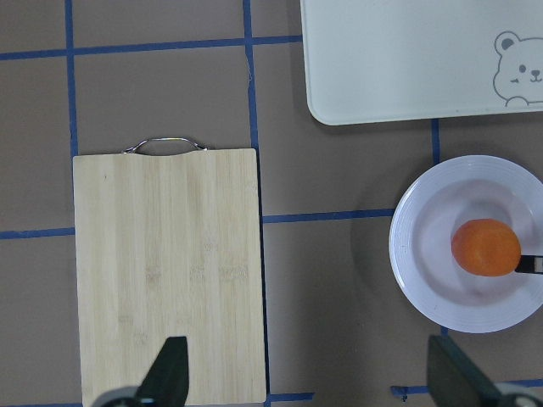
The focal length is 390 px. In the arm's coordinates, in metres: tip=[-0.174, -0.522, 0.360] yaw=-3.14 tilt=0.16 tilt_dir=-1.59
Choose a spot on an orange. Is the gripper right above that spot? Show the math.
Orange: at (485, 246)
Where the gripper would land: (285, 259)
Offset right in the image: about 0.234 m
Offset up in the image: about 0.019 m
Image right, in the arm's axes = (cos(yaw), sin(yaw)) = (cos(-3.14), sin(-3.14)) = (-1.000, -0.002)
Image up, in the arm's axes = (-sin(yaw), cos(yaw)) = (0.002, -1.000)
Move = offset right * image right + offset up * image up = 0.234 * (-1.000, -0.002) + 0.019 * (0.002, -1.000) = (-0.234, -0.019) m
Goal = tip + move = (-0.174, -0.522) + (-0.234, -0.019) = (-0.408, -0.541) m
Length of the move = sqrt((-0.234)^2 + (-0.019)^2) = 0.235 m
Lined up (within 0.02 m)? 0.235 >= 0.02, so no
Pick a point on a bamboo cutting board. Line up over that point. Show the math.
Bamboo cutting board: at (168, 226)
Where the gripper would land: (285, 259)
Offset right in the image: about -0.153 m
Offset up in the image: about 0.047 m
Image right, in the arm's axes = (cos(yaw), sin(yaw)) = (cos(-3.14), sin(-3.14)) = (-1.000, -0.002)
Image up, in the arm's axes = (-sin(yaw), cos(yaw)) = (0.002, -1.000)
Move = offset right * image right + offset up * image up = -0.153 * (-1.000, -0.002) + 0.047 * (0.002, -1.000) = (0.153, -0.047) m
Goal = tip + move = (-0.174, -0.522) + (0.153, -0.047) = (-0.021, -0.569) m
Length of the move = sqrt(0.153^2 + (-0.047)^2) = 0.160 m
Lined up before moving (within 0.02 m)? 0.160 >= 0.02, so no
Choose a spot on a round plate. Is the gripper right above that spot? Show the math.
Round plate: at (470, 186)
Where the gripper would land: (285, 259)
Offset right in the image: about 0.238 m
Offset up in the image: about 0.092 m
Image right, in the arm's axes = (cos(yaw), sin(yaw)) = (cos(-3.14), sin(-3.14)) = (-1.000, -0.002)
Image up, in the arm's axes = (-sin(yaw), cos(yaw)) = (0.002, -1.000)
Move = offset right * image right + offset up * image up = 0.238 * (-1.000, -0.002) + 0.092 * (0.002, -1.000) = (-0.238, -0.092) m
Goal = tip + move = (-0.174, -0.522) + (-0.238, -0.092) = (-0.412, -0.614) m
Length of the move = sqrt((-0.238)^2 + (-0.092)^2) = 0.255 m
Lined up (within 0.02 m)? 0.255 >= 0.02, so no
